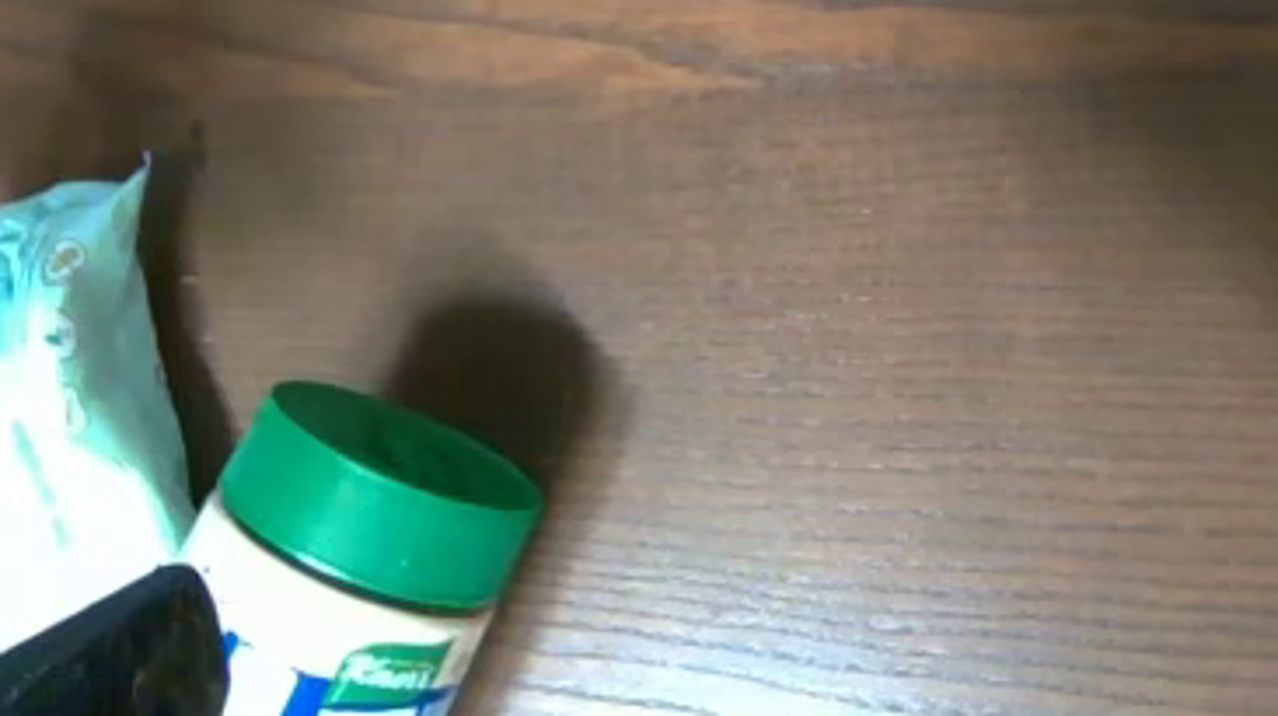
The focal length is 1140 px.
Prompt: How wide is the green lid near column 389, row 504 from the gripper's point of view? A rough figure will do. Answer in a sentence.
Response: The width across the green lid near column 389, row 504 works out to 6 cm.

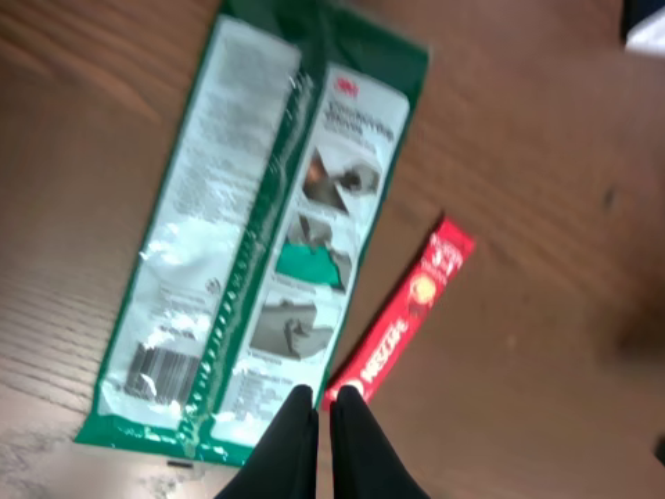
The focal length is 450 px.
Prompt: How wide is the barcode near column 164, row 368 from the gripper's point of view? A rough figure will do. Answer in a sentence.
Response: The width across the barcode near column 164, row 368 works out to 4 cm.

